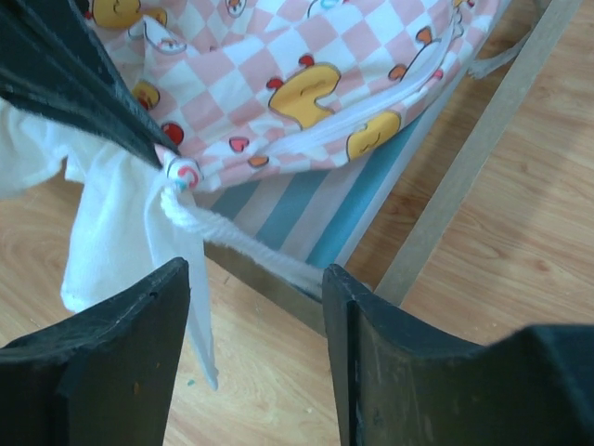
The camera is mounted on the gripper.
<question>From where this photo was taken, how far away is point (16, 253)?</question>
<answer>383 millimetres</answer>
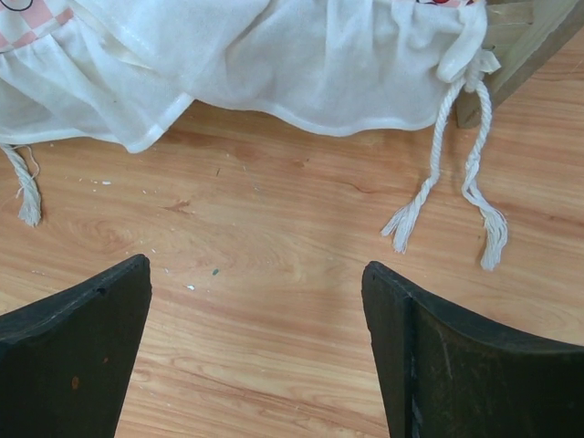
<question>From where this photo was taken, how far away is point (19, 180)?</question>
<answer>352 millimetres</answer>
